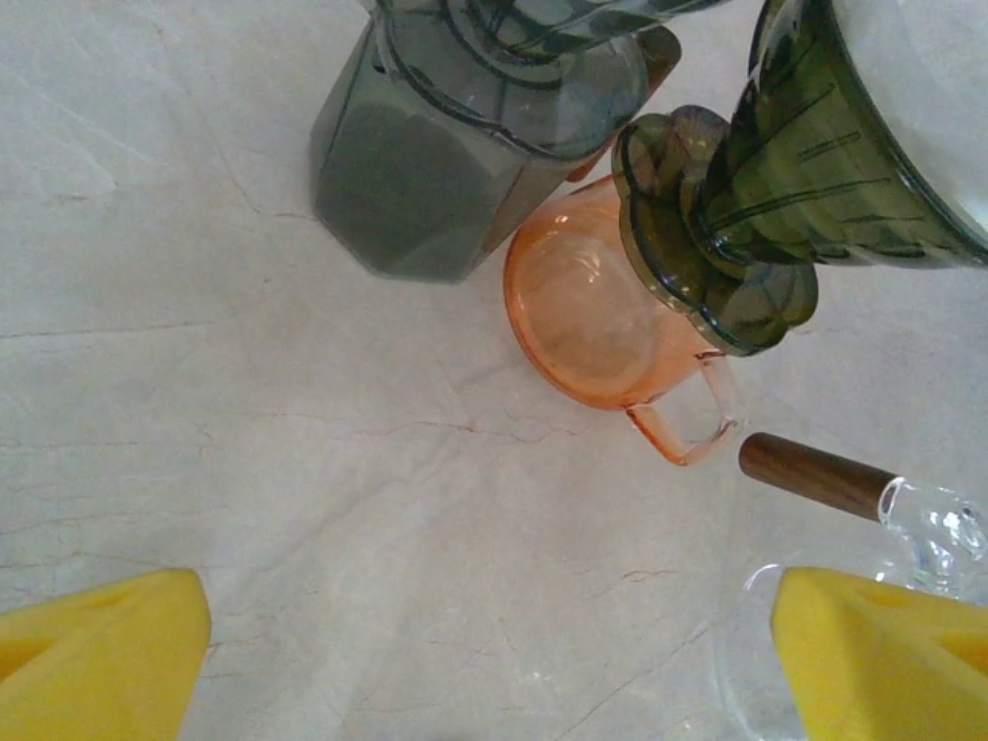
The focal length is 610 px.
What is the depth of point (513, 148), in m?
0.17
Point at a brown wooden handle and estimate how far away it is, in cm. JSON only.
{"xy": [811, 471], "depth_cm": 24.9}
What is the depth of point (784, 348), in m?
0.36
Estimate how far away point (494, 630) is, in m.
0.23
